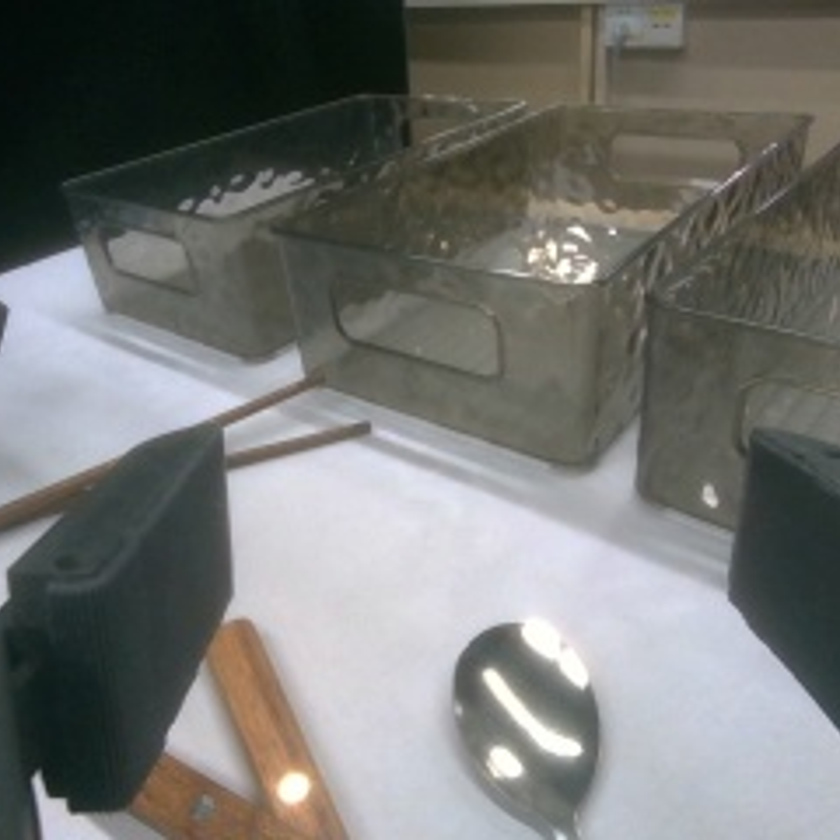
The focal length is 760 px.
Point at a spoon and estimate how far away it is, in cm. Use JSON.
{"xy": [523, 694], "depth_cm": 19.7}
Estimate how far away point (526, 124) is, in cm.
47.4
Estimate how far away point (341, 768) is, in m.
0.20
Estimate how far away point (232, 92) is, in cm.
74.3
